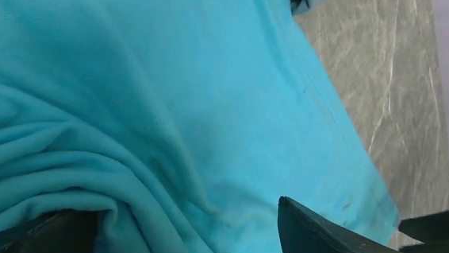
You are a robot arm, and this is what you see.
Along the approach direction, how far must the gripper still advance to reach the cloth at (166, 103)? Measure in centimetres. 5.6 centimetres
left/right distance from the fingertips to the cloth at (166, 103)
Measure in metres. Left: 0.014 metres
